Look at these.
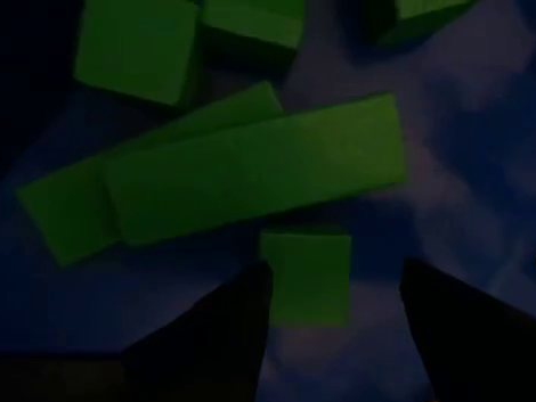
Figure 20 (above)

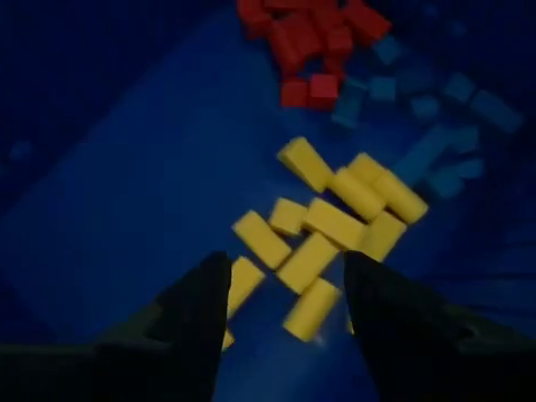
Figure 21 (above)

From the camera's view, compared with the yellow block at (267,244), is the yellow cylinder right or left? right
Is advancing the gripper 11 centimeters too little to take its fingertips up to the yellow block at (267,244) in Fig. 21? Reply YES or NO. YES
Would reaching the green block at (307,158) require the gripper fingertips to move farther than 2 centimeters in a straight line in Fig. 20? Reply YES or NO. YES
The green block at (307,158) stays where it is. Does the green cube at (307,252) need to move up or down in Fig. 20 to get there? up
